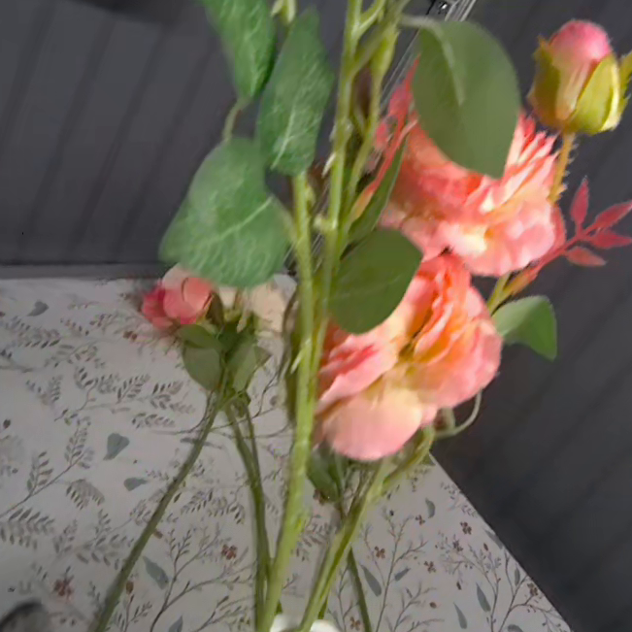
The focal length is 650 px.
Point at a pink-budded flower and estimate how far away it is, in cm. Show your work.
Position in the image: (410, 369)
Edges: (319, 421), (485, 303)
Size in the image = √((485 - 319)² + (421 - 303)²) = 204 px
Real size ≈ 6.6 cm
Depth = focal length × real size / size in the image = 650 × 6.6 / 204 = 21.0 cm
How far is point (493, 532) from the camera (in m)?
0.79
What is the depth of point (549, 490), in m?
0.81
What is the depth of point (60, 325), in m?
0.66
